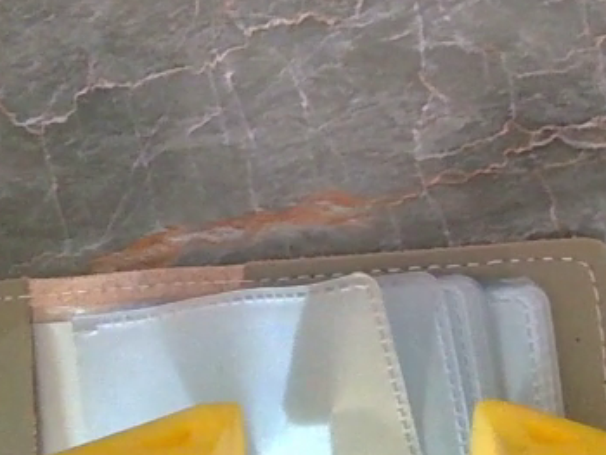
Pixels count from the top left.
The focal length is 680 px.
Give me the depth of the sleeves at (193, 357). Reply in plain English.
Along the camera's viewing axis, the sleeves at (193, 357) is 11.3 cm out.
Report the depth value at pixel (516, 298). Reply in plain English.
Measured from the camera, pixel (516, 298) is 10.0 cm away.
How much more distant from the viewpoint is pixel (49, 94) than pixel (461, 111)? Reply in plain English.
The difference in camera distance, pixel (49, 94) minus pixel (461, 111), is 2.3 cm.
